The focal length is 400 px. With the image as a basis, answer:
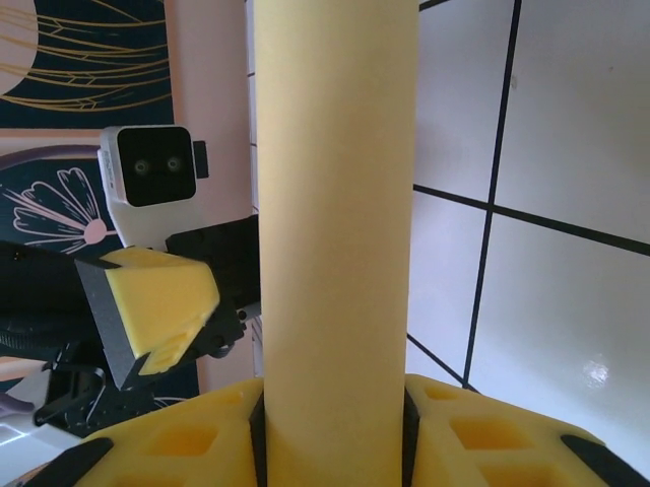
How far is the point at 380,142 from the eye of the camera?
6.5 cm

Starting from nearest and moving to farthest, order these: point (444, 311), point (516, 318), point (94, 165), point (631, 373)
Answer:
1. point (631, 373)
2. point (516, 318)
3. point (444, 311)
4. point (94, 165)

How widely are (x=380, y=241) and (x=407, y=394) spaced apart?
0.032 metres

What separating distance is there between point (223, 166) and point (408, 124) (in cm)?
62.9

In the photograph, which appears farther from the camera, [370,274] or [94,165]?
[94,165]

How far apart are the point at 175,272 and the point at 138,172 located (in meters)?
0.082

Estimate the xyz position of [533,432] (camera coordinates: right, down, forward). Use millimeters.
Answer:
(33, 30, 63)

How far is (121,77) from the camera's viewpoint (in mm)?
583

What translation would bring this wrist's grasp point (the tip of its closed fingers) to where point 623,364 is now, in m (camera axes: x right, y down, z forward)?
(0.105, 0.008, 0.050)

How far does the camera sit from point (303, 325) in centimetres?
6.8

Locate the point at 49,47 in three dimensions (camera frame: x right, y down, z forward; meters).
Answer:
(-0.378, -0.275, 0.545)

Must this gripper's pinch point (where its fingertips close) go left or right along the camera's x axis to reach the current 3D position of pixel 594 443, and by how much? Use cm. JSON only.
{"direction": "right", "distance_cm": 3.9}

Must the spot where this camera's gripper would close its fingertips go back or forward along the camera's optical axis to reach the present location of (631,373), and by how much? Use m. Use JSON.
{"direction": "forward", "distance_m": 0.048}

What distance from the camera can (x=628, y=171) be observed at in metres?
0.135

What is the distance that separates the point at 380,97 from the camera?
6.4 cm

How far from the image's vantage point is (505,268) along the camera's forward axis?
189 mm

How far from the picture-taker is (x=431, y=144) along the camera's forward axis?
22.8 cm

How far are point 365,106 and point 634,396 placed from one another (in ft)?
0.491

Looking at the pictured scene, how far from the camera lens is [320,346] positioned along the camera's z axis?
68mm

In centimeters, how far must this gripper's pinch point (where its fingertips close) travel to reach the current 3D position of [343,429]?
2.4

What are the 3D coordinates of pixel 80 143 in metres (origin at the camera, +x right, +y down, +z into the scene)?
(-0.361, -0.155, 0.589)

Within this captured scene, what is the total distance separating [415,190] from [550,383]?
0.418 feet

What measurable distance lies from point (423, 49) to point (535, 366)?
17.7cm

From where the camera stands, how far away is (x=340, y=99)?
6.2 centimetres

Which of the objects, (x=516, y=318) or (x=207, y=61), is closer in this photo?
(x=516, y=318)

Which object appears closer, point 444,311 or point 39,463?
point 444,311

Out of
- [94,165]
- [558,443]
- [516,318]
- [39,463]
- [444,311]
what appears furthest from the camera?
[94,165]
